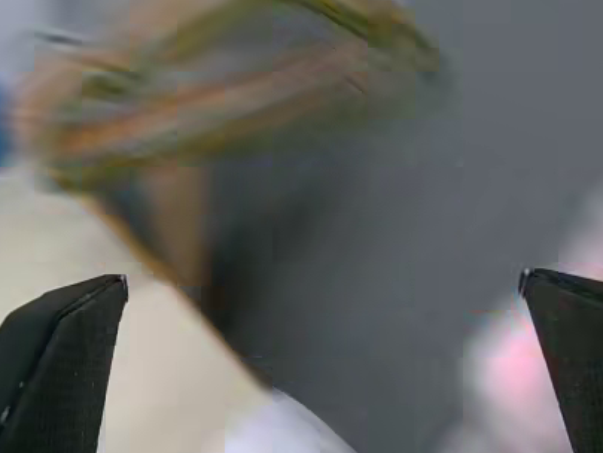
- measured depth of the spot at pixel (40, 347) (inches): 3
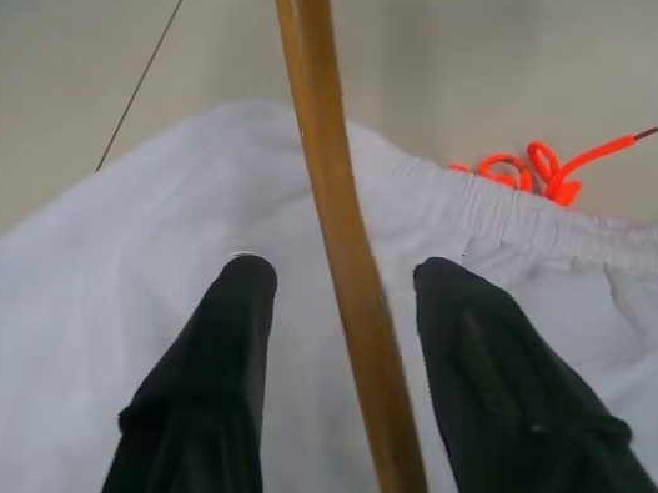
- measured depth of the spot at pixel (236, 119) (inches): 10
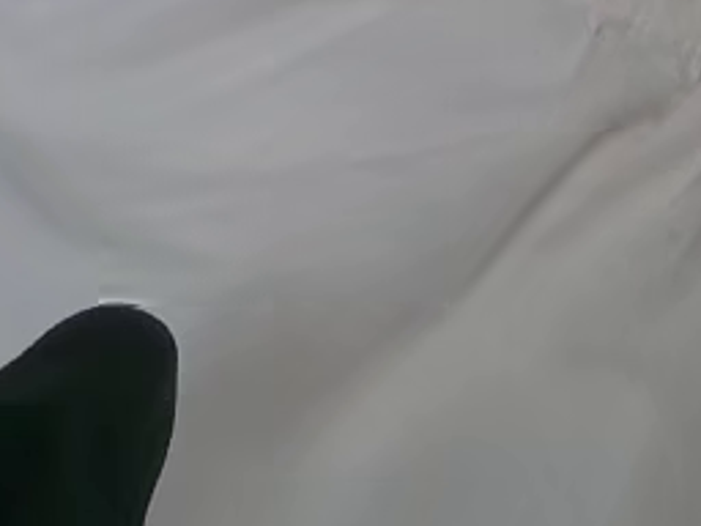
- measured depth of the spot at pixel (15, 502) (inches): 3
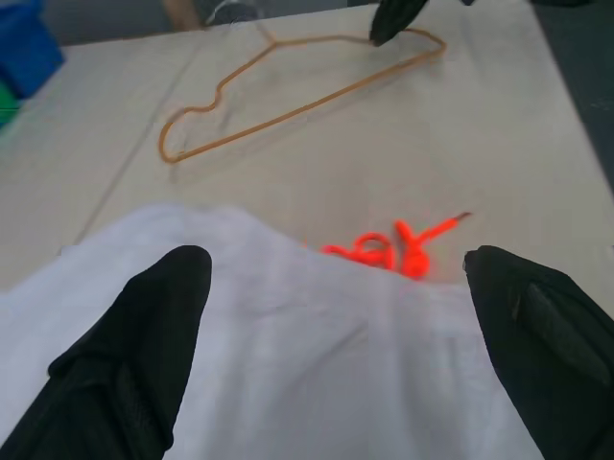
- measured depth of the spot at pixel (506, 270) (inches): 3
